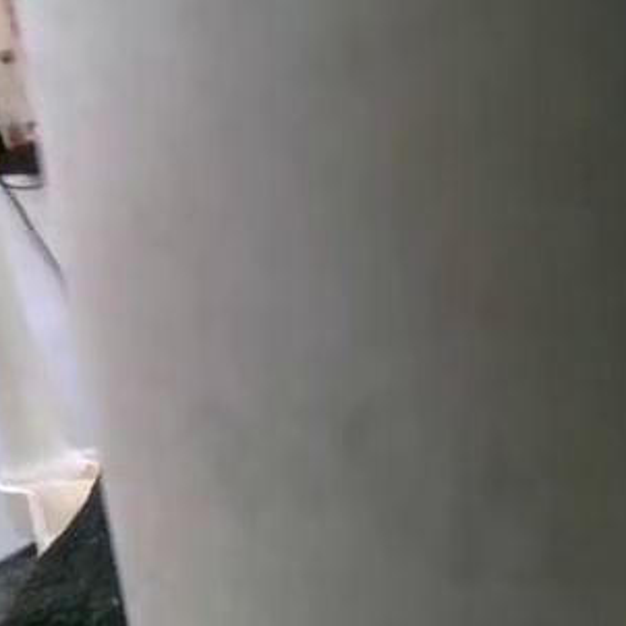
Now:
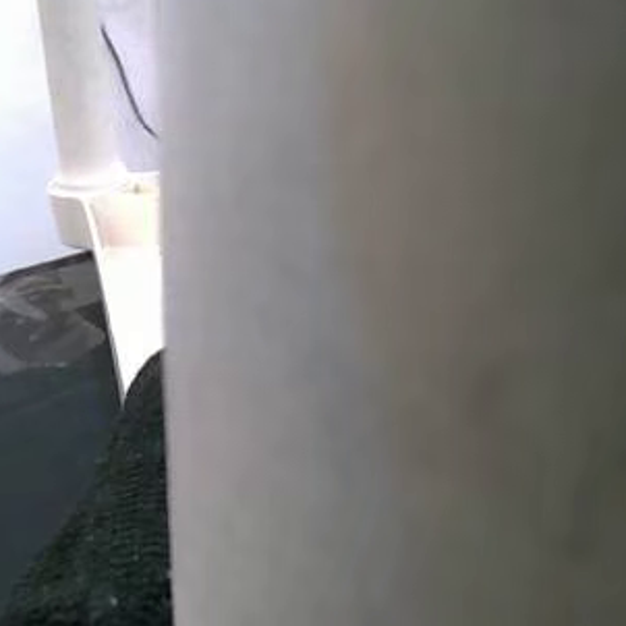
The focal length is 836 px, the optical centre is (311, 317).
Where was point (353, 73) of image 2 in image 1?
out of view
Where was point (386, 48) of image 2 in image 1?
out of view
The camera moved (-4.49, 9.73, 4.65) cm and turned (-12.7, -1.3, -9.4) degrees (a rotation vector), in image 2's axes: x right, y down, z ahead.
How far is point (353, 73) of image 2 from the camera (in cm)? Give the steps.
Same point in image 1: out of view, so can't triangulate
Depth by eye: about 4.7 cm
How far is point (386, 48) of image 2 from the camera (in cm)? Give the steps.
Same point in image 1: out of view, so can't triangulate
Depth by eye: about 4.7 cm
